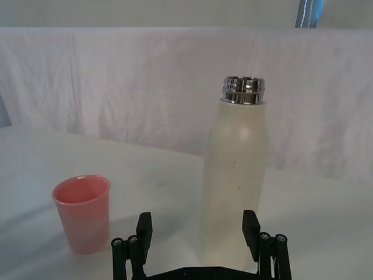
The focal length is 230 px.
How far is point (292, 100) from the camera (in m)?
0.537
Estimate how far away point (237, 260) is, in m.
0.250
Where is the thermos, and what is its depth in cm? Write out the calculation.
Location: (234, 169)
Endpoints: (204, 169), (262, 175)
Size in the image = sqrt((262 - 204)**2 + (175 - 169)**2) = 58 px
True size ~ 5.8 cm
Depth = focal length * true size / size in the image = 230 * 5.8 / 58 = 23.0 cm
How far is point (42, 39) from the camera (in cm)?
70.7
